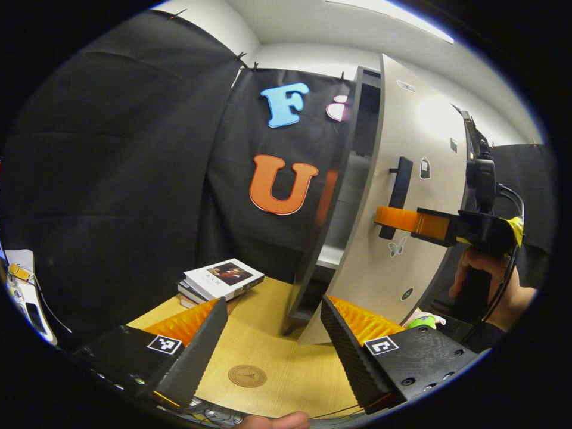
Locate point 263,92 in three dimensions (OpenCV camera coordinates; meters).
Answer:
(-0.118, -0.758, 0.832)

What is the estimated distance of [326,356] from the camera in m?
0.416

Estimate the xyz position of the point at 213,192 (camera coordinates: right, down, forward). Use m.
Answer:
(-0.357, -0.122, 0.881)

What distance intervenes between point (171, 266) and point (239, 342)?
2.021 ft

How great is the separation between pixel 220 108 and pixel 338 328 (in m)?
1.016

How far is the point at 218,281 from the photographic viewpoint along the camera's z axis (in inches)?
21.08

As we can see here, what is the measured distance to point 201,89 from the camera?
631mm

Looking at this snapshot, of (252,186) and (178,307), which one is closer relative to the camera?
(178,307)

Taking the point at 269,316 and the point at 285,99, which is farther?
the point at 285,99

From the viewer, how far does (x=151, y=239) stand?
2.298 feet

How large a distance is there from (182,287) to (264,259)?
45.1 cm

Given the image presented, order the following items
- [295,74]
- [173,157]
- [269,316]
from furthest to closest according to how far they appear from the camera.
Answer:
1. [295,74]
2. [173,157]
3. [269,316]

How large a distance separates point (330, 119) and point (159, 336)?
1.021 m

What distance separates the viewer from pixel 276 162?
85.2 centimetres

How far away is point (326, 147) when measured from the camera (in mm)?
834

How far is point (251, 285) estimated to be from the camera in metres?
0.599

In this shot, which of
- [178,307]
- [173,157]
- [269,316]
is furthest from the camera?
[173,157]

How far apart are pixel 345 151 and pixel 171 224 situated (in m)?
0.799

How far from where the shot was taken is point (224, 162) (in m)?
0.862

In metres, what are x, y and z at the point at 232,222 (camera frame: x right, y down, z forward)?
(-0.258, 0.044, 0.896)

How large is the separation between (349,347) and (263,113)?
1034mm

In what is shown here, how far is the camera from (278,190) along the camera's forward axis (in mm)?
856

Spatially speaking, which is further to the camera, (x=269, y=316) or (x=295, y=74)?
(x=295, y=74)
